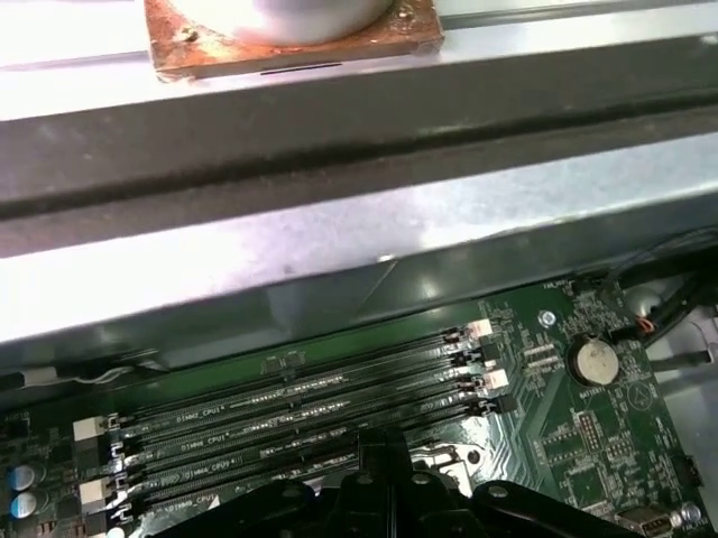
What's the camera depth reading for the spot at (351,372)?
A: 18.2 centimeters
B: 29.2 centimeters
A
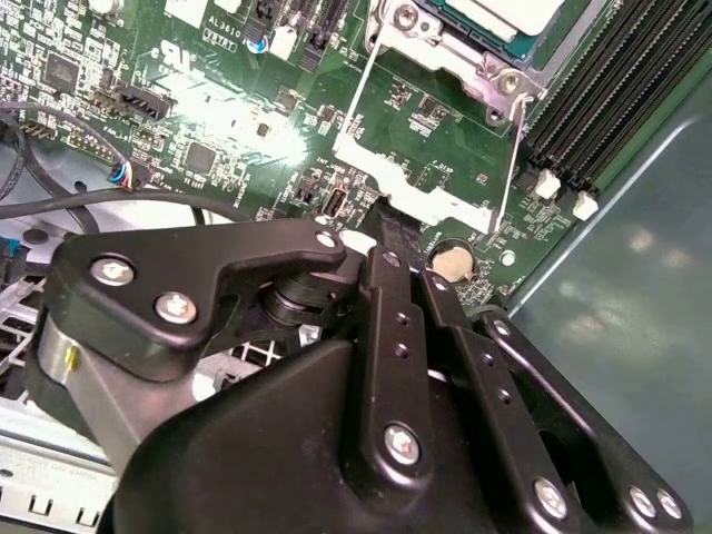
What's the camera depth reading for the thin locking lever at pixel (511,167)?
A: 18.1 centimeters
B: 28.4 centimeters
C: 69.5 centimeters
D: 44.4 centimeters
A
